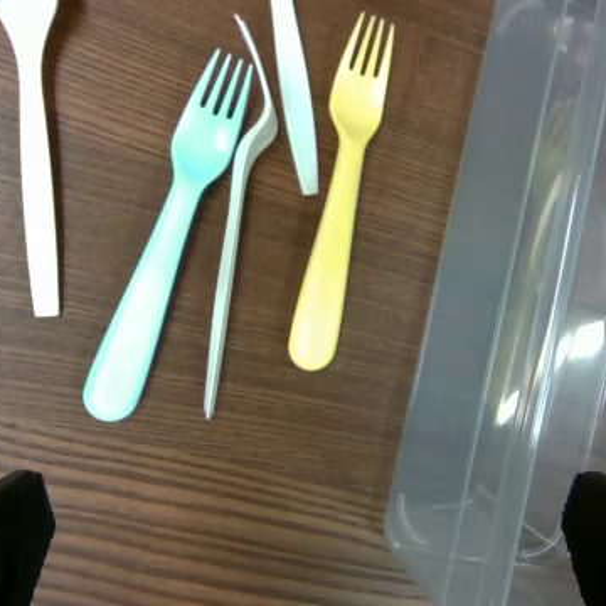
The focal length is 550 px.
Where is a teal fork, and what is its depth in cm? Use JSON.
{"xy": [207, 127], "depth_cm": 23.1}
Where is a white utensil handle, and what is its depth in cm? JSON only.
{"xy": [36, 169], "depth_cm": 21.5}
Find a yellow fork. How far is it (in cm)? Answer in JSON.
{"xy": [357, 98], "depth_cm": 24.9}
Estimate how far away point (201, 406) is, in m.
0.237
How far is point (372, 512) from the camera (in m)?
0.259
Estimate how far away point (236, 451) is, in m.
0.242
